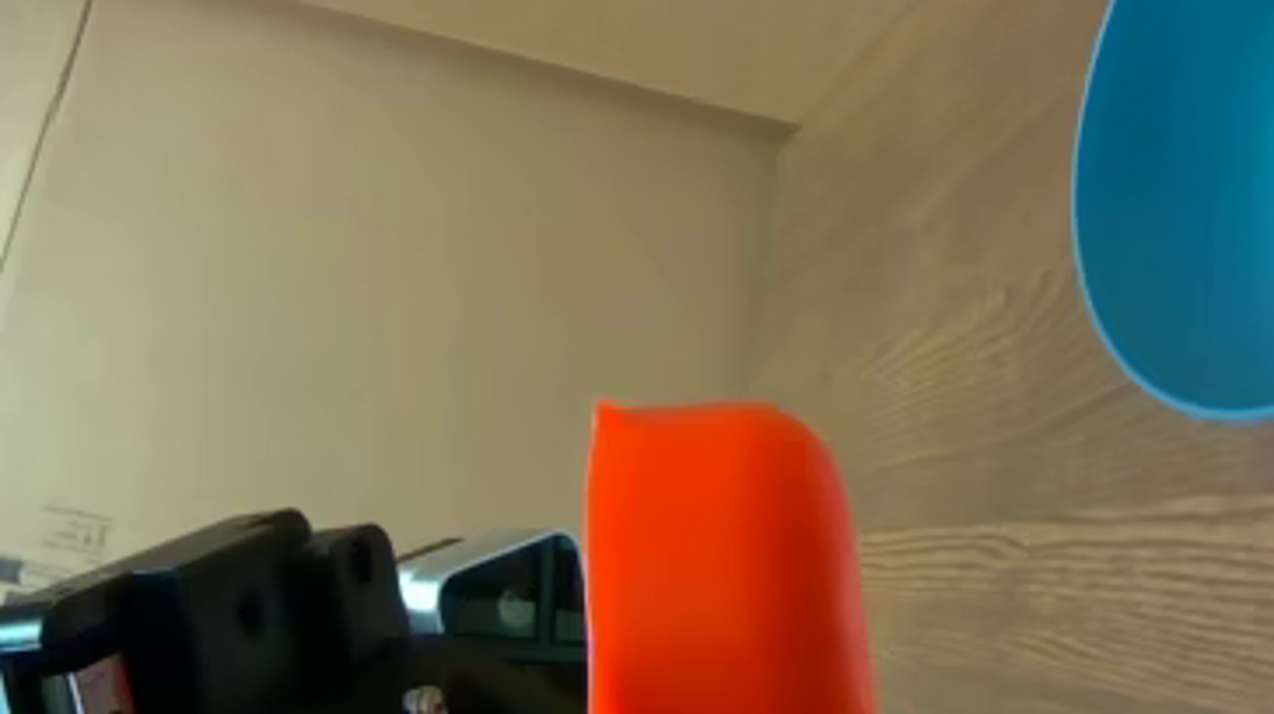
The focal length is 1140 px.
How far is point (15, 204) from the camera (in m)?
0.944
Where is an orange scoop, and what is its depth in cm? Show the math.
Position in the image: (733, 694)
Opposite edges: (589, 681), (872, 699)
Apparent span = √((872 − 589)² + (699 − 681)²) = 284 px
Actual span ≈ 3.2 cm
Distance from the camera = focal length × actual span ÷ apparent span = 1140 × 3.2 ÷ 284 = 12.8 cm
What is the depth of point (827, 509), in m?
0.133
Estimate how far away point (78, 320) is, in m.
0.939
